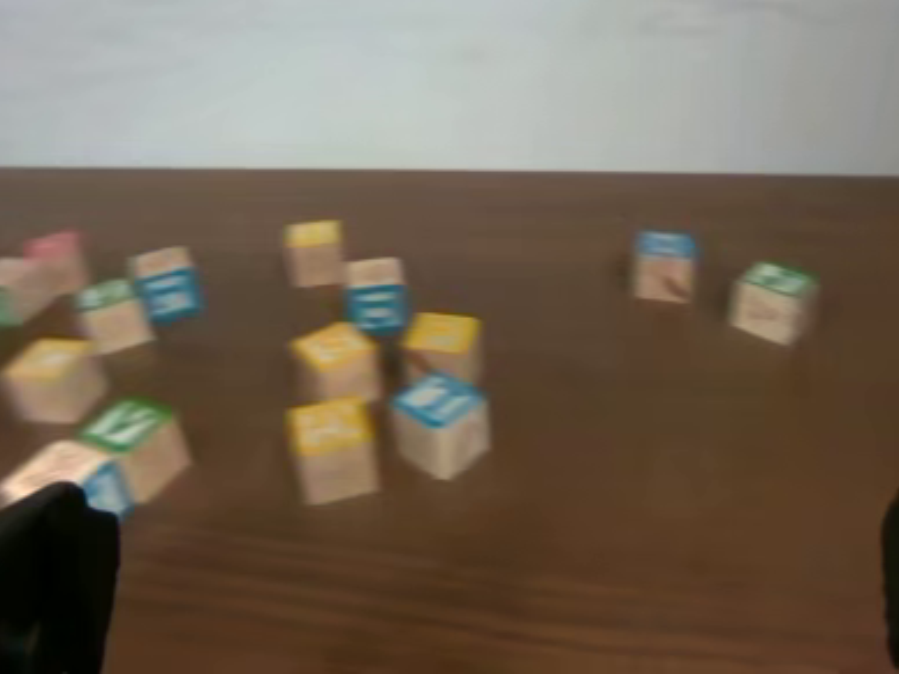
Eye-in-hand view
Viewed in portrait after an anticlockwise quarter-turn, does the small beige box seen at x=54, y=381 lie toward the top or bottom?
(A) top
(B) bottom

B

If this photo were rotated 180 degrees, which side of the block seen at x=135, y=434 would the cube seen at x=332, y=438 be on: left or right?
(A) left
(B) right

A

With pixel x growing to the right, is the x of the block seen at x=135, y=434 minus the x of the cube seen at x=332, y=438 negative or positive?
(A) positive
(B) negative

B

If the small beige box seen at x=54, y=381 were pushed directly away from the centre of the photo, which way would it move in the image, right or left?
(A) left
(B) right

A

